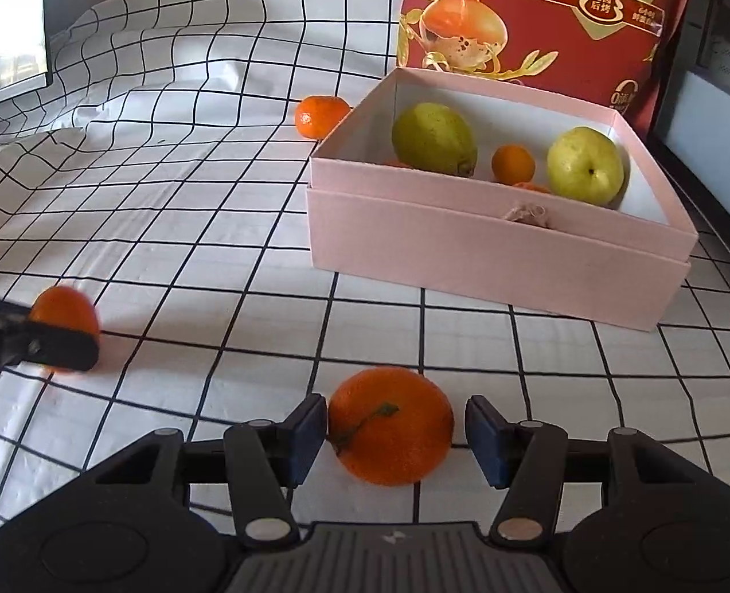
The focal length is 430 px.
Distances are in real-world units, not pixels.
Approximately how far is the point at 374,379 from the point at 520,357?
9.7 cm

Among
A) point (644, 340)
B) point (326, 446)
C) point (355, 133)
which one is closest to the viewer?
point (326, 446)

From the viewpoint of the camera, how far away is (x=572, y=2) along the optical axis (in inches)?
9.97

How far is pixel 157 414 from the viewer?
17.1 centimetres

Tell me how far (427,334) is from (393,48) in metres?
0.353

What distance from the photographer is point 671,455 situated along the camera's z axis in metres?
0.066

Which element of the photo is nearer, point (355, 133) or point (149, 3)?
point (355, 133)

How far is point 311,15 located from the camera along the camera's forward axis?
0.397 meters

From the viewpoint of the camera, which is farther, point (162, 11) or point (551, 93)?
point (162, 11)

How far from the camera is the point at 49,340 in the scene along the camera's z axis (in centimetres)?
14.2

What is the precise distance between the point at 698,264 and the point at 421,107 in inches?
9.55

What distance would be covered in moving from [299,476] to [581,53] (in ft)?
1.182

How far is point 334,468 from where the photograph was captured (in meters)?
0.157

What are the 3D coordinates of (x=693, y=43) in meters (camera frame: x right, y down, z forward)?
(0.321, -0.258, 0.274)

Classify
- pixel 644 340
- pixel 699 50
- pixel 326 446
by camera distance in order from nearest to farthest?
pixel 326 446, pixel 644 340, pixel 699 50

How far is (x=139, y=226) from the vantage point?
0.275 m

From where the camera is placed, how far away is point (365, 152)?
0.868ft

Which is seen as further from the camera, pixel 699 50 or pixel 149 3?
pixel 149 3

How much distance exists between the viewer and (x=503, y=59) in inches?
12.11

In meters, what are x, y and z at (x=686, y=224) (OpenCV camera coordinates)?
(0.163, -0.038, 0.172)

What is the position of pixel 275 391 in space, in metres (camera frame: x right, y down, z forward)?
(-0.040, 0.041, 0.182)

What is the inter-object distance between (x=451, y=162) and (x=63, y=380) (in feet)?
0.884

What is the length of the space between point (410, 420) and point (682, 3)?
397 mm
